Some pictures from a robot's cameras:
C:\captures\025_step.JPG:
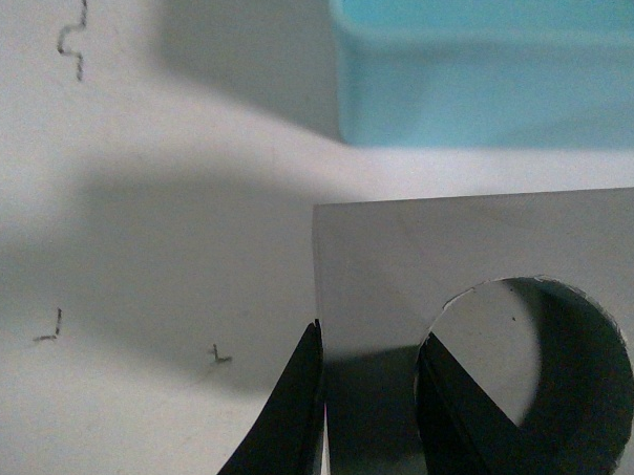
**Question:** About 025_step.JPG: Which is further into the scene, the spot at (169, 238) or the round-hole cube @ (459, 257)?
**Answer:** The spot at (169, 238)

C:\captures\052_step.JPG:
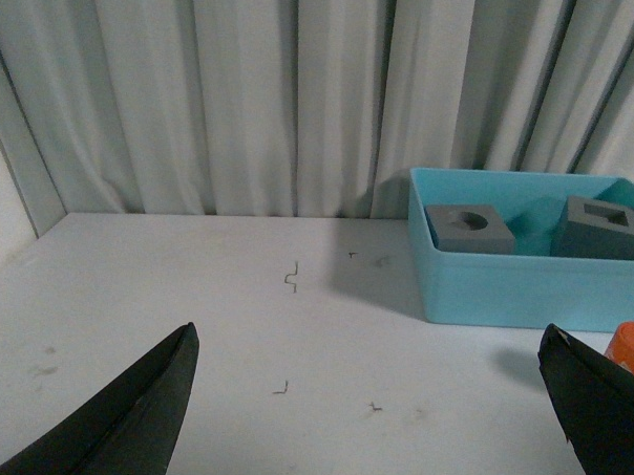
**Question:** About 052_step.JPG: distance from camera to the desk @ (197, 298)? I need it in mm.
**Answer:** 525 millimetres

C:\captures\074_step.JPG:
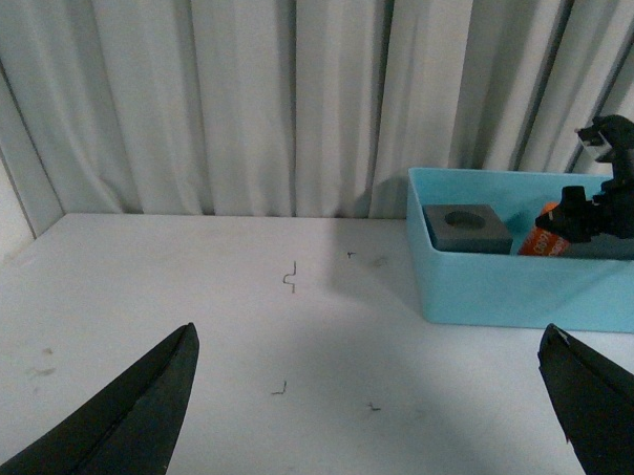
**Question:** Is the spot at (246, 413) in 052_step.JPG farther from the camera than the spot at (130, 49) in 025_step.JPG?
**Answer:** Yes

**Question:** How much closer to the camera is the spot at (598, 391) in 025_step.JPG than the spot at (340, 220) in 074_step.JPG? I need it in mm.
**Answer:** 589 millimetres

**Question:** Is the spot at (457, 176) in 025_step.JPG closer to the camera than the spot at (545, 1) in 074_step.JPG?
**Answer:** Yes

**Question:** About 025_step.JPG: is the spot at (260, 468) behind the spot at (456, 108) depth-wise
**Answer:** No

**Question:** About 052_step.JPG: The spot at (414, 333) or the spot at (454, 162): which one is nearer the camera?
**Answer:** The spot at (414, 333)

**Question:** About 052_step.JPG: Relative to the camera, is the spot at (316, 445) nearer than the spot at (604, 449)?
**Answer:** No

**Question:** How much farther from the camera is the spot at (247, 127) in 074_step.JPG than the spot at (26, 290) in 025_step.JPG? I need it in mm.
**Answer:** 376 millimetres

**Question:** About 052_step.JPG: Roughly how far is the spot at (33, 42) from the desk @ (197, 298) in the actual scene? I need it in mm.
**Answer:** 390 millimetres

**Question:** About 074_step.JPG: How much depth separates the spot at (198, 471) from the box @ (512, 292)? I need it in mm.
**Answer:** 106 millimetres

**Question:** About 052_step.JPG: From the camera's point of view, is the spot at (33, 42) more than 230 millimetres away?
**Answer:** Yes

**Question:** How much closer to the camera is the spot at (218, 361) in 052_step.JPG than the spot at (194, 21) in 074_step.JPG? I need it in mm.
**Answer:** 88 millimetres

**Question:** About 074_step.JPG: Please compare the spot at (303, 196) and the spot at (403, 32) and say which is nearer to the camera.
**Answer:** The spot at (403, 32)

